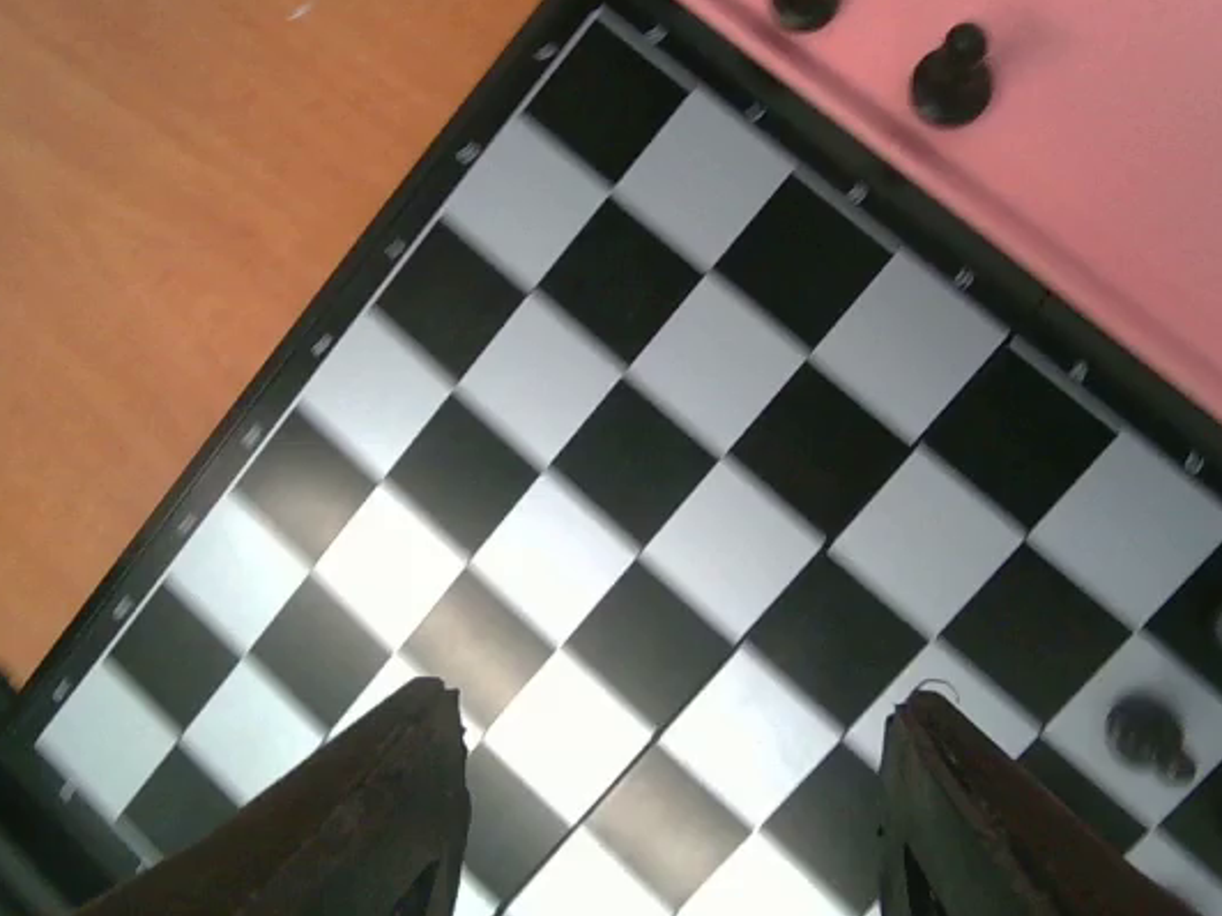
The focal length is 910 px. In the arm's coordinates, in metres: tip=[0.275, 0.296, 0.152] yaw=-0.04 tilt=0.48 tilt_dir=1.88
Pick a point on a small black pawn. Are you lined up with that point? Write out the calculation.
Small black pawn: at (953, 74)
Going straight down, the gripper lands at: (775, 562)
Offset right in the picture: about 0.040 m
Offset up in the picture: about 0.115 m
Picture right, in the arm's axes = (cos(yaw), sin(yaw)) = (cos(-0.04), sin(-0.04)) = (0.999, -0.040)
Picture up, in the arm's axes = (-sin(yaw), cos(yaw)) = (0.040, 0.999)
Move = offset right * picture right + offset up * picture up = 0.040 * (0.999, -0.040) + 0.115 * (0.040, 0.999) = (0.045, 0.113) m
Target = tip + move = (0.275, 0.296) + (0.045, 0.113) = (0.320, 0.409) m
Distance to move = sqrt(0.045^2 + 0.113^2) = 0.122 m
Lined up (within 0.02 m)? 0.122 >= 0.02, so no
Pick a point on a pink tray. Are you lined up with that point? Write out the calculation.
Pink tray: at (1184, 153)
Going straight down, the gripper lands at: (775, 562)
Offset right in the picture: about 0.094 m
Offset up in the picture: about 0.097 m
Picture right, in the arm's axes = (cos(yaw), sin(yaw)) = (cos(-0.04), sin(-0.04)) = (0.999, -0.040)
Picture up, in the arm's axes = (-sin(yaw), cos(yaw)) = (0.040, 0.999)
Move = offset right * picture right + offset up * picture up = 0.094 * (0.999, -0.040) + 0.097 * (0.040, 0.999) = (0.098, 0.093) m
Target = tip + move = (0.275, 0.296) + (0.098, 0.093) = (0.373, 0.389) m
Distance to move = sqrt(0.098^2 + 0.093^2) = 0.135 m
Lined up (within 0.02 m)? 0.135 >= 0.02, so no
